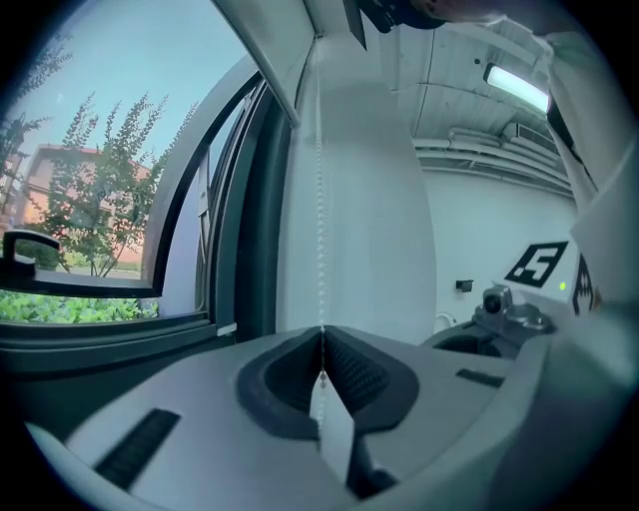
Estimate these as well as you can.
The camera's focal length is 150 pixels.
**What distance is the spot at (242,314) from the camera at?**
approx. 19.5 centimeters

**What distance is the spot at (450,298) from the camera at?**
approx. 138.2 centimeters

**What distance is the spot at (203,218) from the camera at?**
approx. 21.5 centimeters

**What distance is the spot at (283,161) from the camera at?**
approx. 24.1 centimeters

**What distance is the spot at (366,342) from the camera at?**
approx. 7.5 centimeters

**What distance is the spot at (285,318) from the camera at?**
approx. 21.7 centimeters

